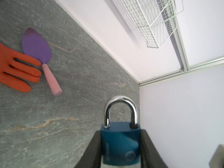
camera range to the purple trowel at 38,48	323 millimeters
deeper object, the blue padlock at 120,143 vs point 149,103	point 149,103
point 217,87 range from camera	530 millimeters
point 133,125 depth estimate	86 millimeters
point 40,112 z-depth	295 millimeters
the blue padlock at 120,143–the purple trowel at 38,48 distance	379 millimeters
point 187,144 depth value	526 millimeters
